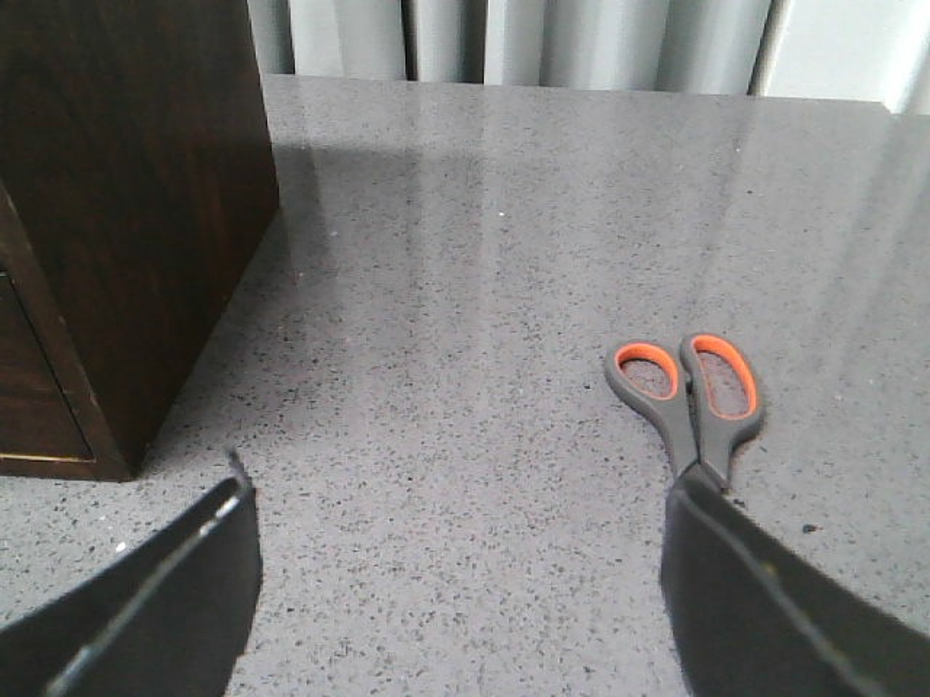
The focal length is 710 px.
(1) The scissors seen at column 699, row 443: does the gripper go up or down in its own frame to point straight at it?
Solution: Go down.
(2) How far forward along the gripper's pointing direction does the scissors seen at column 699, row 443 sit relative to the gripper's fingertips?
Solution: The scissors seen at column 699, row 443 are 19.6 centimetres ahead.
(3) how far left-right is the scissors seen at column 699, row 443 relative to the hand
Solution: Maybe 11.0 centimetres to the right.
